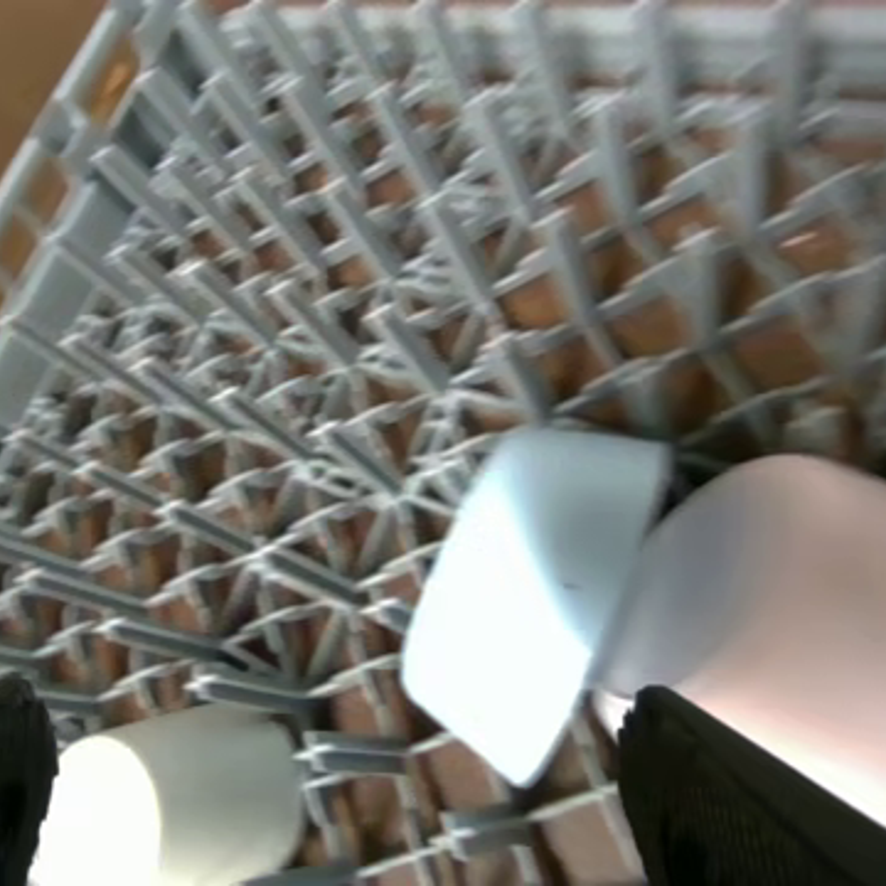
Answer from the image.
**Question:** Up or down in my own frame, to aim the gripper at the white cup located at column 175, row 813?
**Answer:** down

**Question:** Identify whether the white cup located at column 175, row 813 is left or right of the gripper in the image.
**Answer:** left

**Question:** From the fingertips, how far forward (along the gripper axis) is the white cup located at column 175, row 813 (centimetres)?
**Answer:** 12.2 cm

